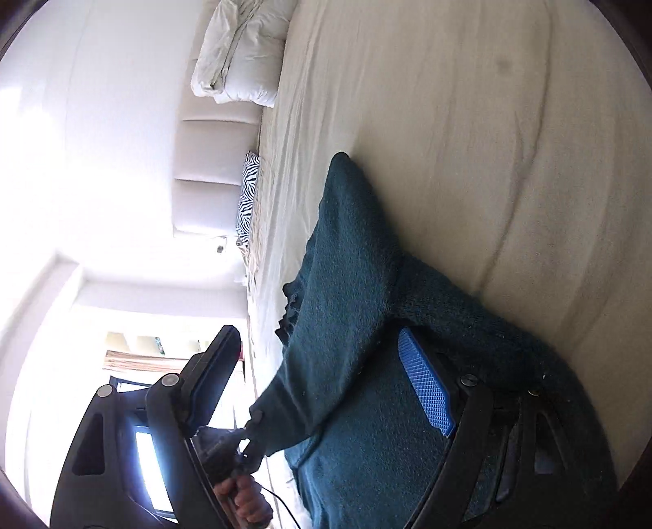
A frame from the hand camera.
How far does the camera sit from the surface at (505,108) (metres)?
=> Roughly 0.076 metres.
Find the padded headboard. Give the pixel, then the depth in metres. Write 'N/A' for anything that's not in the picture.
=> (212,163), 1.676 metres
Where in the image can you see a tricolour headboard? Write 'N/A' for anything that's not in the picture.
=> N/A
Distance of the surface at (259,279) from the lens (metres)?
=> Roughly 0.944 metres.
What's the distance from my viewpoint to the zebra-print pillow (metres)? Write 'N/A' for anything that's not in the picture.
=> Roughly 1.578 metres.
